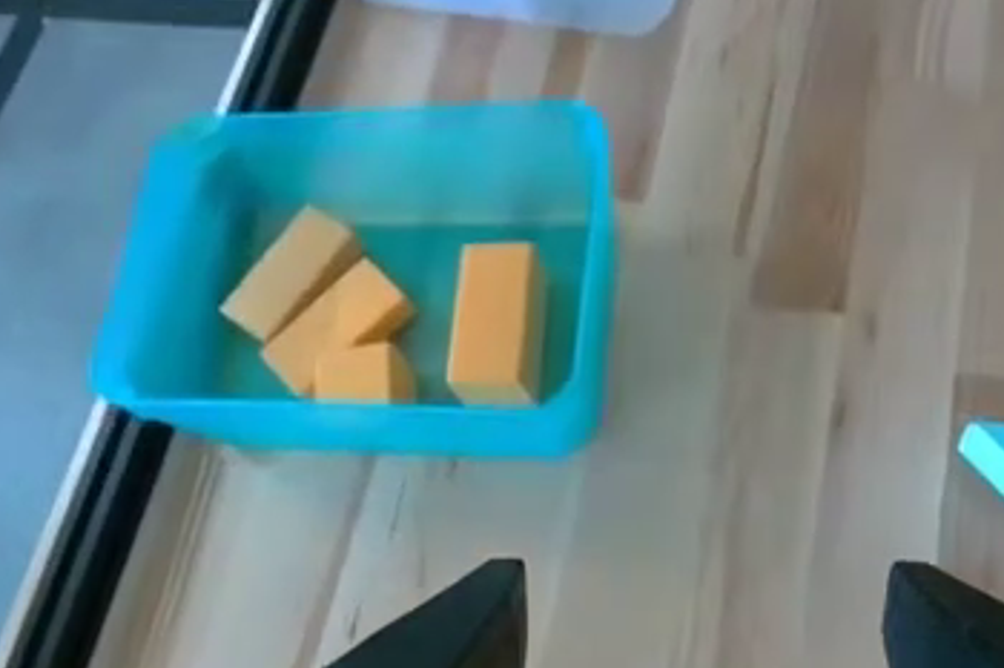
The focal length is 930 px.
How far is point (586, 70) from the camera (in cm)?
43.0
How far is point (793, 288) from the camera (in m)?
0.377
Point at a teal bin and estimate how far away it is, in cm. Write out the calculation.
Pixel: (448, 176)
Edge pixels: (352, 113), (352, 448)
Size in pixels = 448 − 113 = 335 px
Physical size ≈ 13.4 cm
Depth = focal length × physical size / size in pixels = 930 × 13.4 / 335 = 37.2 cm
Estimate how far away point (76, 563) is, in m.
0.371
